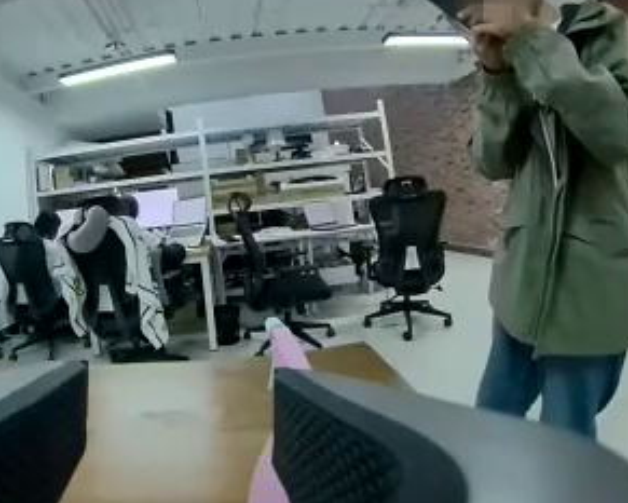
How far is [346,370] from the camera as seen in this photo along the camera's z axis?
57.3cm

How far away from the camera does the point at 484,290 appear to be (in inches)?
120.59

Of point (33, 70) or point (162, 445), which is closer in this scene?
point (162, 445)

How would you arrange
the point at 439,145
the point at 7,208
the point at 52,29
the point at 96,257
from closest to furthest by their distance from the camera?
the point at 96,257 < the point at 52,29 < the point at 7,208 < the point at 439,145

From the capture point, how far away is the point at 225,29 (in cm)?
265.9

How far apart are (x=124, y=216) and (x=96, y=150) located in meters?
1.858

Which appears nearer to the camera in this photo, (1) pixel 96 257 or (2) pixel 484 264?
(1) pixel 96 257

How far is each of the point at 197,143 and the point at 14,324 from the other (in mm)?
2552

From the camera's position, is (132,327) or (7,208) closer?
(132,327)

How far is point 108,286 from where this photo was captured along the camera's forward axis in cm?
149.8

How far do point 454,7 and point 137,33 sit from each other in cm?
302.1

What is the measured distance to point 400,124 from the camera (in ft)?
17.284

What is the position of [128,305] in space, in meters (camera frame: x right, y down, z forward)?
(-0.961, 0.318, 1.545)

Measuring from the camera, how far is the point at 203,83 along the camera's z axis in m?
3.218

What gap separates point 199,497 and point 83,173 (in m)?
3.729

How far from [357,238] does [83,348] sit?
2667 mm

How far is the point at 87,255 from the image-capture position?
1.483 metres

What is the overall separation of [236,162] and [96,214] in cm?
198.5

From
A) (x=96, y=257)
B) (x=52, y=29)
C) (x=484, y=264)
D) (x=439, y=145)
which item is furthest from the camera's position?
(x=439, y=145)

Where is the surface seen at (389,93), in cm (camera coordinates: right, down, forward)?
(138.2, -255.0, 531.3)

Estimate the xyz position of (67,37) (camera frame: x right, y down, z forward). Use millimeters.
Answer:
(-2081, -1957, 1964)

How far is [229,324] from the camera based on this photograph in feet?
7.422

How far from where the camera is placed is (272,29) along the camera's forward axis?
2.869 m
